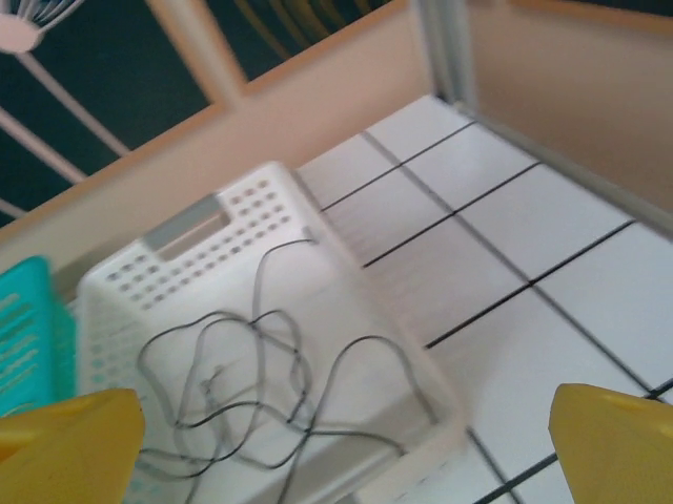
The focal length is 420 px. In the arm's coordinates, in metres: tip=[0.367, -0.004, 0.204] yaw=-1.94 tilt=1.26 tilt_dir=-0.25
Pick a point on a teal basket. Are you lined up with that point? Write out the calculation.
Teal basket: at (36, 324)
Spot straight below the gripper: below the image
Error right in the image ~ -0.275 m
Error up in the image ~ 0.141 m
Image right, in the arm's axes = (cos(yaw), sin(yaw)) = (cos(-1.94), sin(-1.94)) = (-0.361, -0.933)
Image up, in the arm's axes = (-sin(yaw), cos(yaw)) = (0.933, -0.361)
Move = error right * image right + error up * image up = -0.275 * (-0.361, -0.933) + 0.141 * (0.933, -0.361) = (0.231, 0.206) m
Goal = tip + move = (0.367, -0.004) + (0.231, 0.206) = (0.598, 0.202) m
Distance to move = sqrt(0.231**2 + 0.206**2) = 0.310 m
Lined up (within 0.02 m)? 0.310 >= 0.02, so no
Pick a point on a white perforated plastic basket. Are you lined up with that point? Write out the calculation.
White perforated plastic basket: at (190, 268)
Spot straight below the gripper: below the image
Error right in the image ~ -0.211 m
Error up in the image ~ 0.236 m
Image right, in the arm's axes = (cos(yaw), sin(yaw)) = (cos(-1.94), sin(-1.94)) = (-0.361, -0.933)
Image up, in the arm's axes = (-sin(yaw), cos(yaw)) = (0.933, -0.361)
Move = error right * image right + error up * image up = -0.211 * (-0.361, -0.933) + 0.236 * (0.933, -0.361) = (0.296, 0.112) m
Goal = tip + move = (0.367, -0.004) + (0.296, 0.112) = (0.663, 0.108) m
Distance to move = sqrt(0.296**2 + 0.112**2) = 0.316 m
Lined up (within 0.02 m)? 0.316 >= 0.02, so no
